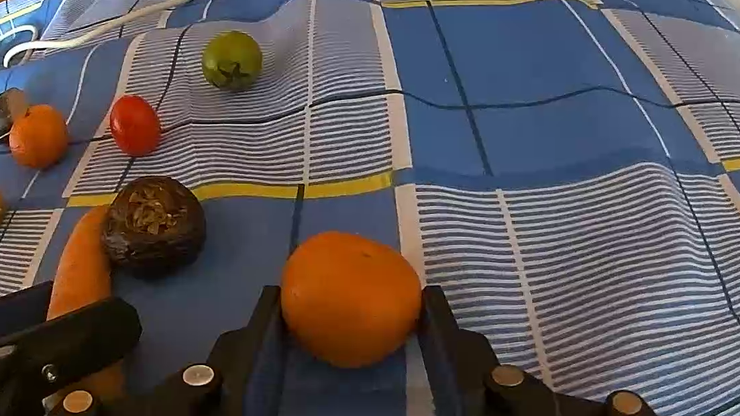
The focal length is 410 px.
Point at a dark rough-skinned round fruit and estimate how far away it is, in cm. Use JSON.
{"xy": [153, 225], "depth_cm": 13.2}
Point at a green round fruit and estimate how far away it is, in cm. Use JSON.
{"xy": [231, 62], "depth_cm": 19.4}
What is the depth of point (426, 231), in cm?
14.3
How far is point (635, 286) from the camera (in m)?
0.11
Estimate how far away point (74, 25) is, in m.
0.32
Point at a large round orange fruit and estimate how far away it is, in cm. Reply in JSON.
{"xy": [351, 294], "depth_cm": 9.7}
